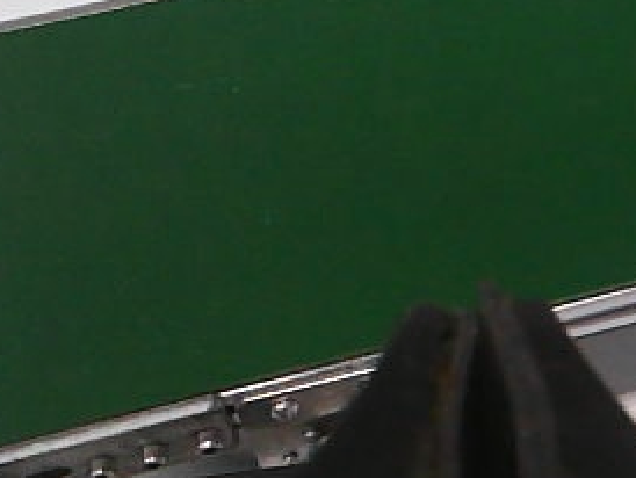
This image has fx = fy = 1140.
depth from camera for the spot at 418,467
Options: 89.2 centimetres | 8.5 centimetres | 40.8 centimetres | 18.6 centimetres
8.5 centimetres

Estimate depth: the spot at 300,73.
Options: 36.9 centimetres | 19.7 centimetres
36.9 centimetres

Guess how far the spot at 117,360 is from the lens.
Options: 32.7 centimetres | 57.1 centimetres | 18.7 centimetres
32.7 centimetres

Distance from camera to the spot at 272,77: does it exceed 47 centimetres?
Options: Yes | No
No

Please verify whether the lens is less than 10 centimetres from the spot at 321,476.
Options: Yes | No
Yes

